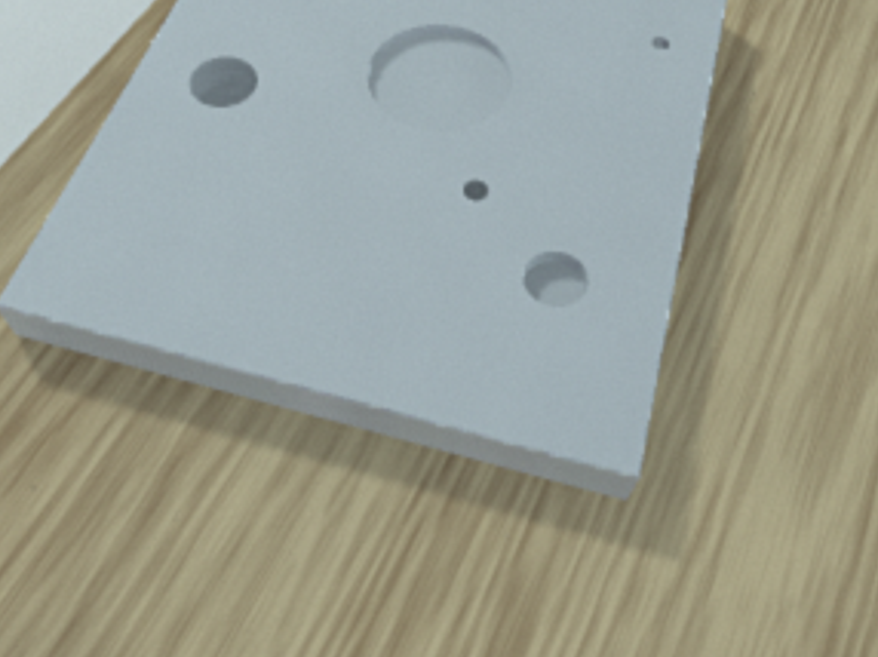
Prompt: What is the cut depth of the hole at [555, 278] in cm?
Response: about 0.5 cm

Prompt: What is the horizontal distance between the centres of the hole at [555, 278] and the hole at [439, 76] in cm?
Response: about 7.5 cm

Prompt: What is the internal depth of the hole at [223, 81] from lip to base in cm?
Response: about 1.0 cm

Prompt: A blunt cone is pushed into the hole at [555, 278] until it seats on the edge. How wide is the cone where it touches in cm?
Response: about 1.7 cm

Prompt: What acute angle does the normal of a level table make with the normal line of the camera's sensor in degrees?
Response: about 30°

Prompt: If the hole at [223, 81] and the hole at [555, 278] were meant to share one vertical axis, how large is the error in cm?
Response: about 11.2 cm

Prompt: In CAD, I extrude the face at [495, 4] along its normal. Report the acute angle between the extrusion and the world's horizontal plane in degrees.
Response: about 90°

